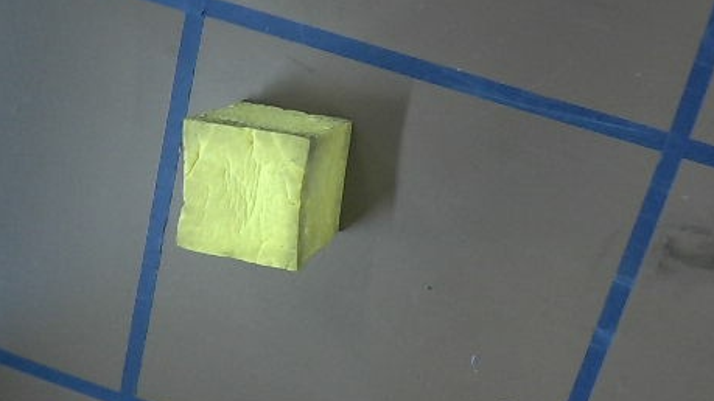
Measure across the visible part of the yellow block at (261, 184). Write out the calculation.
Actual size ≈ 7.7 cm
Edge pixels: (183, 175), (341, 195)
Apparent size = √((341 − 183)² + (195 − 175)²) = 159 px
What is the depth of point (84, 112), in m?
0.385
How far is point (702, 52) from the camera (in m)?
0.332
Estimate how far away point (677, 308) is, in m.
0.364
